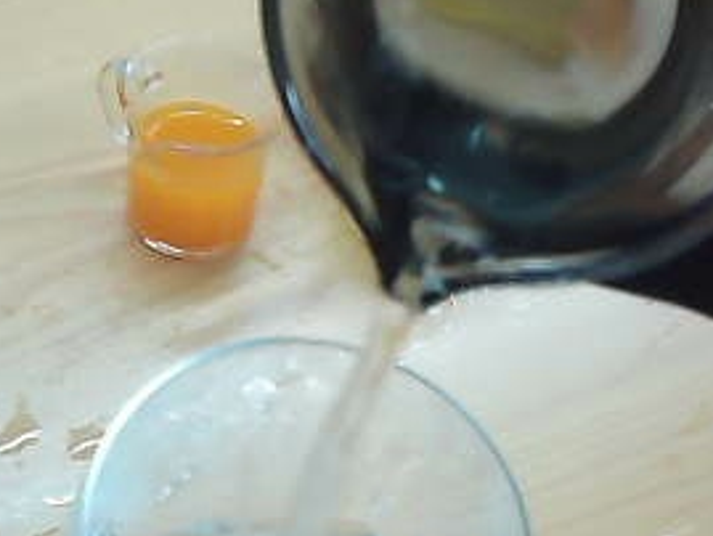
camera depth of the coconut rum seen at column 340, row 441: 40.9 centimetres
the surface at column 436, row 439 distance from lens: 41.9 centimetres
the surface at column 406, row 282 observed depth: 13.4 centimetres
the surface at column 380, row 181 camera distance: 13.7 centimetres
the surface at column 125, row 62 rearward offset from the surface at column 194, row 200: 7.2 centimetres
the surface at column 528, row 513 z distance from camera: 40.8 centimetres
